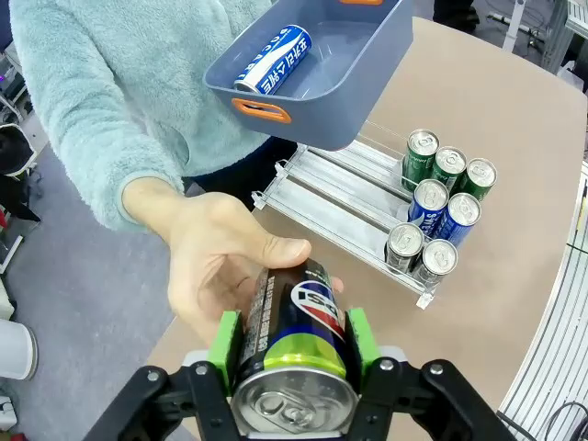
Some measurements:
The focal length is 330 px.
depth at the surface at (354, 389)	106mm.
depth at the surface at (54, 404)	1401mm.
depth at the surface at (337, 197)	632mm.
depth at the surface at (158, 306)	1563mm.
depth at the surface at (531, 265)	511mm.
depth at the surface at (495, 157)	604mm.
